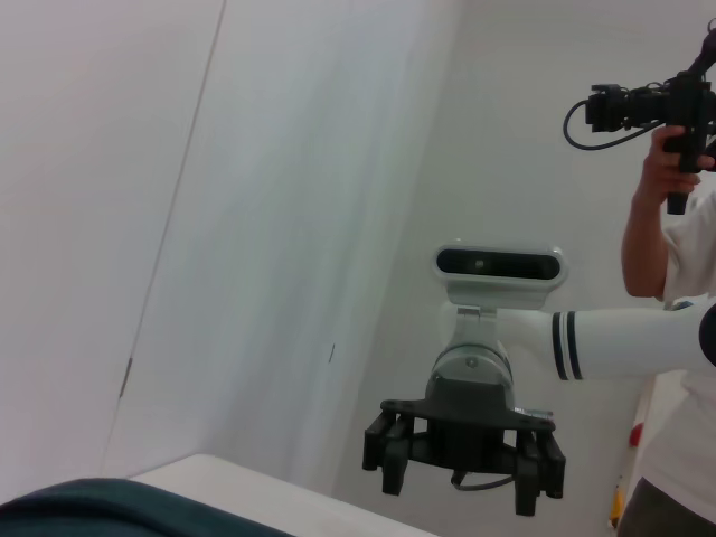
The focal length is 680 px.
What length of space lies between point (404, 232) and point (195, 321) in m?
0.90

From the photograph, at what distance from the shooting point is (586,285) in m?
1.57

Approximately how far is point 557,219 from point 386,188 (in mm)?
450

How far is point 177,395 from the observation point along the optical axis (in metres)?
0.81

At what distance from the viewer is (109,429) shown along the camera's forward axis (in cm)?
70.4

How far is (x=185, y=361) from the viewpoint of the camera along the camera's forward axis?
80.6 centimetres

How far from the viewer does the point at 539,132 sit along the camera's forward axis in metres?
1.61

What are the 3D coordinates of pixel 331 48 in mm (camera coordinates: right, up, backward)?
(-27, 320, -982)

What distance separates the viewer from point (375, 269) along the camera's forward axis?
4.891 feet

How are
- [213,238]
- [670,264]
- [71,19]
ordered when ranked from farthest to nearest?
1. [670,264]
2. [213,238]
3. [71,19]

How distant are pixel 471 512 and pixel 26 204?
1291mm

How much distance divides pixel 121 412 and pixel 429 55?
1.05 m

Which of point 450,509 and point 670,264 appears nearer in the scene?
point 670,264

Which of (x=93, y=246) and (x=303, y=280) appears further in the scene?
(x=303, y=280)

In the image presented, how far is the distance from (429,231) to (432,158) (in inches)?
6.93

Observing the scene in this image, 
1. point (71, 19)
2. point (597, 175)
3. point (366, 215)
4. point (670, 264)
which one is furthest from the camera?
point (597, 175)

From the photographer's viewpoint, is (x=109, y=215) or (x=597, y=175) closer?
(x=109, y=215)

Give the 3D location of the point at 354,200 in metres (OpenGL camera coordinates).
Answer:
(0.006, 0.129, -1.235)

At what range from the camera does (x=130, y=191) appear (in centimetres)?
63.4

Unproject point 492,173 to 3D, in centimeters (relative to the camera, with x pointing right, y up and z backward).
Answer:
(33.7, 23.2, -161.9)

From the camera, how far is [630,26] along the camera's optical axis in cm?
161.1

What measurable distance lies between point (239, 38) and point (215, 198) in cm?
17.7

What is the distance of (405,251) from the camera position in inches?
64.02
